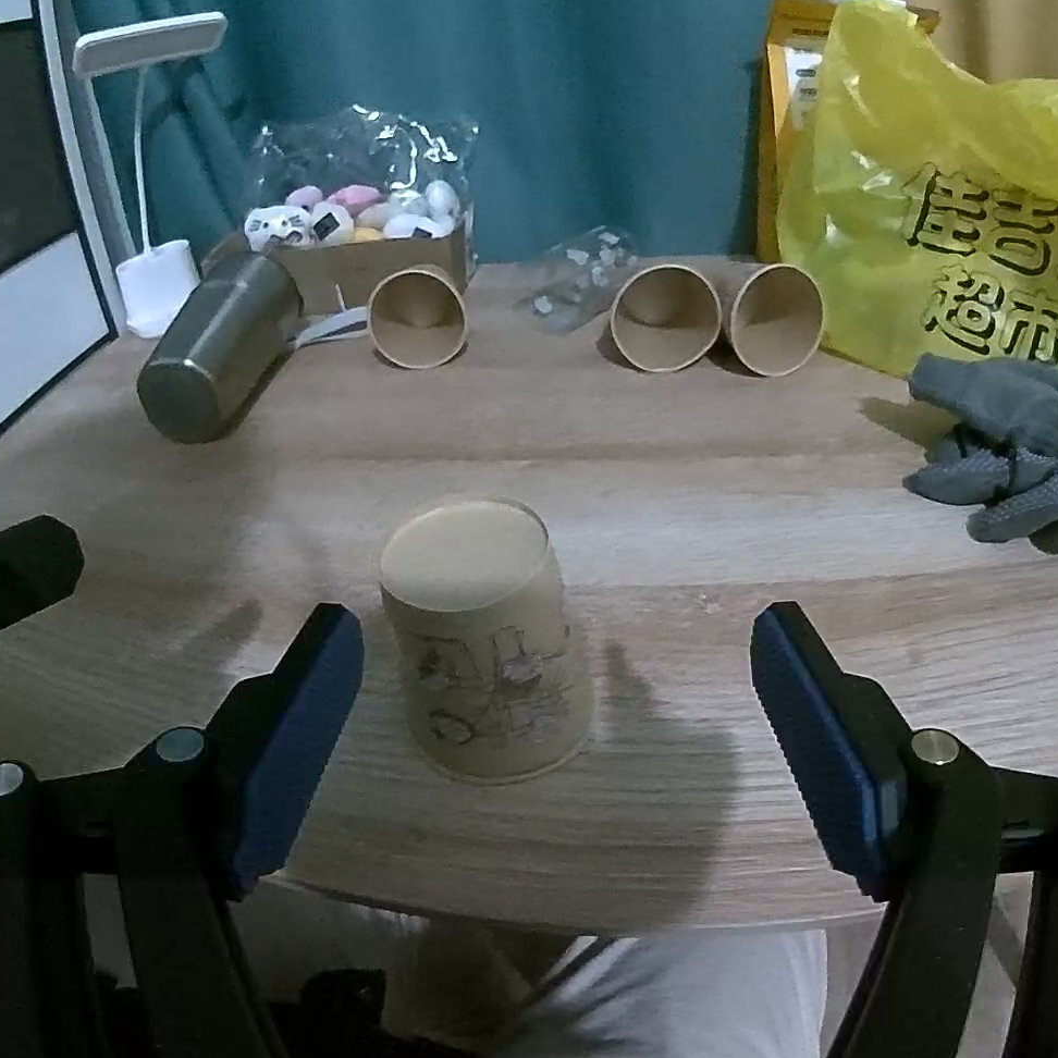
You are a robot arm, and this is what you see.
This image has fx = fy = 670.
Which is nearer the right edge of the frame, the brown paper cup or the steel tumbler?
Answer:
The brown paper cup
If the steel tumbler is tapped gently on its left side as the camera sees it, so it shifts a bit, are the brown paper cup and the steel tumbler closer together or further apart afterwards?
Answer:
Closer together
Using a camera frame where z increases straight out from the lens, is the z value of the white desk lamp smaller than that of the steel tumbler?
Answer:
No
